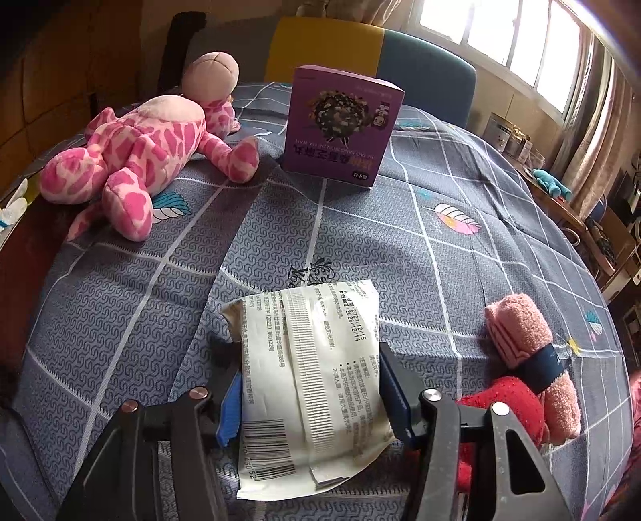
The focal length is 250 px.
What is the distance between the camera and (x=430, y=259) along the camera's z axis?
0.19 metres

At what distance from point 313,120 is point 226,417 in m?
0.24

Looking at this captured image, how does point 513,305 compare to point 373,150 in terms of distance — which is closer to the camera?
point 513,305

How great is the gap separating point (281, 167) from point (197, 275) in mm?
161

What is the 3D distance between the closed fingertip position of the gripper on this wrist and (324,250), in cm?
7.1

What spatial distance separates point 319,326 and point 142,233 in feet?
0.44

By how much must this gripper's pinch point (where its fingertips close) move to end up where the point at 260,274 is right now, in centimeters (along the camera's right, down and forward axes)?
(-3.4, -4.0, 1.7)

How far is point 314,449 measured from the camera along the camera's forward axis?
7.9 centimetres

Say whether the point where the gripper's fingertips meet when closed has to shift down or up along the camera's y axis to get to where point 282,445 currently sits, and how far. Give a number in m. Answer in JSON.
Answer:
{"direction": "down", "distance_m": 0.028}

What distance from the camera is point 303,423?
8.2 centimetres

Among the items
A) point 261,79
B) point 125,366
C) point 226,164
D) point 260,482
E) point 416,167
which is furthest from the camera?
point 261,79

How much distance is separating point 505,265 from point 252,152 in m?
0.29

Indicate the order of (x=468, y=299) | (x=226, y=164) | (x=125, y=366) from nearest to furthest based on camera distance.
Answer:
(x=125, y=366) < (x=468, y=299) < (x=226, y=164)

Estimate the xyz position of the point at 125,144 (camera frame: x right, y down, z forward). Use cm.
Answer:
(-15.0, -10.7, 12.9)

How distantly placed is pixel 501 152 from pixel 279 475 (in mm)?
1321

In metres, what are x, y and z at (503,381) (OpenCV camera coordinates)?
(0.114, 0.062, 0.107)

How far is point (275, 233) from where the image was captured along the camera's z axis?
0.552ft

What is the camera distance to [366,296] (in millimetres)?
116

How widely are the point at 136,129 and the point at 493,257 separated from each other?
36.7cm

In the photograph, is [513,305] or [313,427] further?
[513,305]

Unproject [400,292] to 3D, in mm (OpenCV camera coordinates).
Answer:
(59, 9, 162)

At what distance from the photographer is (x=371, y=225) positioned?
20.7 centimetres

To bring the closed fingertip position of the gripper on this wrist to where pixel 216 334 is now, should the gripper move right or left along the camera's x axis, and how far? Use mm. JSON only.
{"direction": "left", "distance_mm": 50}

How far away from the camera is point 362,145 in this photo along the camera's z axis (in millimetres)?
213

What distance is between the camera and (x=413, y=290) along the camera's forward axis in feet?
0.55

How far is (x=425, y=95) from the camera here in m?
0.60
